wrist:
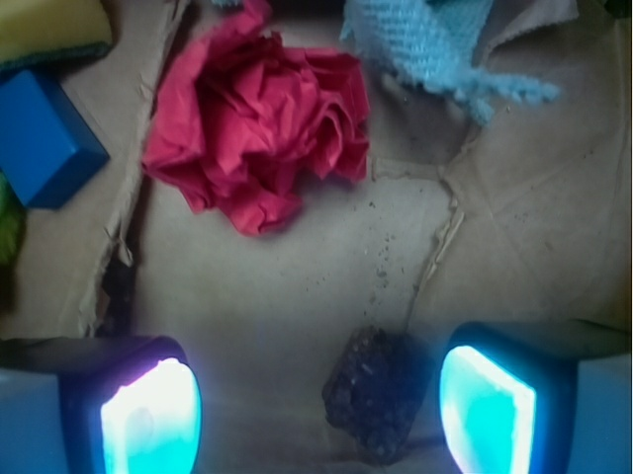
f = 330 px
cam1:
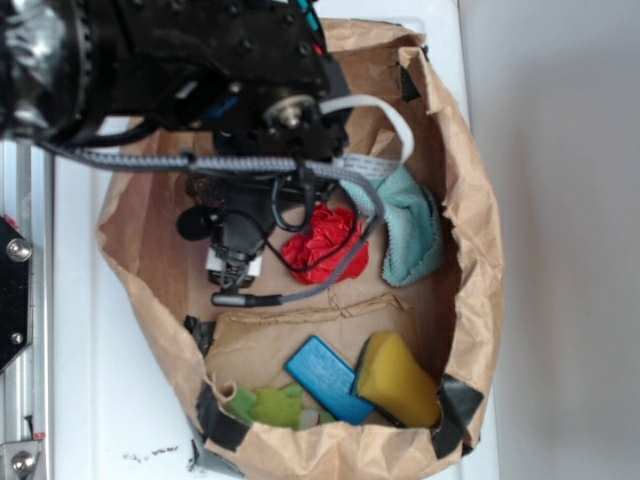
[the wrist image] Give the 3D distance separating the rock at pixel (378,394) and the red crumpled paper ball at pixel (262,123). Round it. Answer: 8 centimeters.
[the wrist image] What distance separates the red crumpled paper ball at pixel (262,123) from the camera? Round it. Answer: 7 centimeters.
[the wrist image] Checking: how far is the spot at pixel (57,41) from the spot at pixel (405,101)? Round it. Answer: 12 centimeters.
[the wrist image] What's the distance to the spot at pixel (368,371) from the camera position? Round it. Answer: 10 centimeters.
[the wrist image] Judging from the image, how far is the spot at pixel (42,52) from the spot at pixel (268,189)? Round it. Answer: 9 centimeters.
